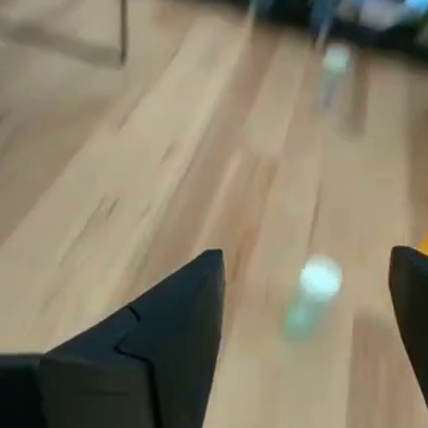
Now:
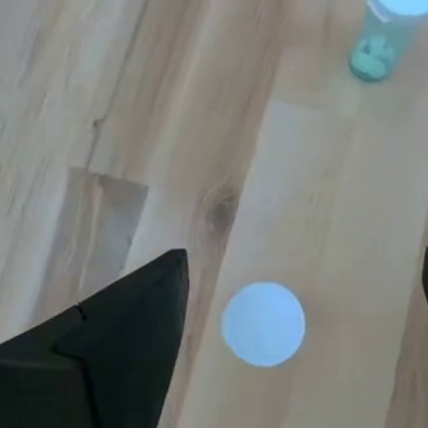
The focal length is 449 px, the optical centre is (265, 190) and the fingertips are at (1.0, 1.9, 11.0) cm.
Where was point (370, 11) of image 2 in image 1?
[299, 291]
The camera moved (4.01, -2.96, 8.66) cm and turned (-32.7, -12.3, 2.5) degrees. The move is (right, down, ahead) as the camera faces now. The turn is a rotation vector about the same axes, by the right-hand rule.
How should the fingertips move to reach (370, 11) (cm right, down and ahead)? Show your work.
Match in image 1: (299, 291)
Lens distortion: small
With the camera's turn undone = (299, 291) rotated by (32.7, 12.3, -2.5) degrees = (404, 20)
Shift in x = 404 - 370 = 34 px
Pixels from centre = 404 - 265 = 139 px
Depth = (focal length * move right - pixels from centre * move ahead) / shift = (449 * 4.01 - 139 * 8.66) / 34 = (1800.49 - 1203.74) / 34 = 596.75 / 34 = 17.6 cm
Right of the camera = (x - centre x) * depth / focal length = (370 - 265) * 17.6 / 449 = 4.1 cm
Down from the camera = (y - centre y) * depth / focal length = (11 - 190) * 17.6 / 449 = -7.0 cm
From the fingertips = (right, down, depth) - fingertips = (4.1, -7.0, 17.6) - (1.0, 1.9, 11.0) = (3.1, -8.9, 6.6) cm
Would the fingertips close on that exact spot? no
